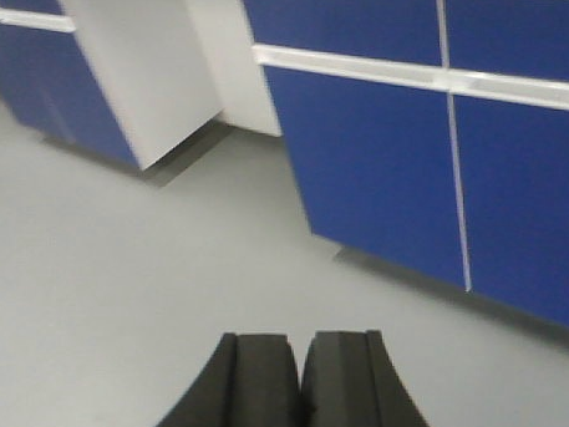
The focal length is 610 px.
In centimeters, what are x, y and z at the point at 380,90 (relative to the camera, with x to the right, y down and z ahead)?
(14.8, -19.0, 94.5)

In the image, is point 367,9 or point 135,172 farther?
point 135,172

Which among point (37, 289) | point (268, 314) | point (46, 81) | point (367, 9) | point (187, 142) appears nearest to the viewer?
point (367, 9)

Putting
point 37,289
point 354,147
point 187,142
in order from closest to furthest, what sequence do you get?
point 354,147, point 37,289, point 187,142

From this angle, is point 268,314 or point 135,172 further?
point 135,172

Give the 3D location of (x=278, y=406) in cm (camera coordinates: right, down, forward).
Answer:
(-0.1, 3.0, 9.6)

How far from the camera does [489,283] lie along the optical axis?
3.526 ft

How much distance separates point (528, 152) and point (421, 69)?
0.618 feet

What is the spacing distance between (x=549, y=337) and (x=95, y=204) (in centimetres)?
128.6

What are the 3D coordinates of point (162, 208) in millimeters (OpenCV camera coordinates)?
(-340, -14, 1720)

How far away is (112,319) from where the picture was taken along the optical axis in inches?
55.67

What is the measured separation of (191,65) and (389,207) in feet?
2.91

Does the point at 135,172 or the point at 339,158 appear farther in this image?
the point at 135,172

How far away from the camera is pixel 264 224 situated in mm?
1554

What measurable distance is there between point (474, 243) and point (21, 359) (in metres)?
1.01

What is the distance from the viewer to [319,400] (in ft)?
0.32

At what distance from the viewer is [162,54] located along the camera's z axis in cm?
166.6

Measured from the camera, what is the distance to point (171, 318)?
137.3cm

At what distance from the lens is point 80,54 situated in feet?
4.99

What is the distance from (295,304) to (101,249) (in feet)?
2.00

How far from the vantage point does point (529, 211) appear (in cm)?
90.8

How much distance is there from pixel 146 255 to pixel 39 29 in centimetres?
63.1

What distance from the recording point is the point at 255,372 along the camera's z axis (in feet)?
0.34
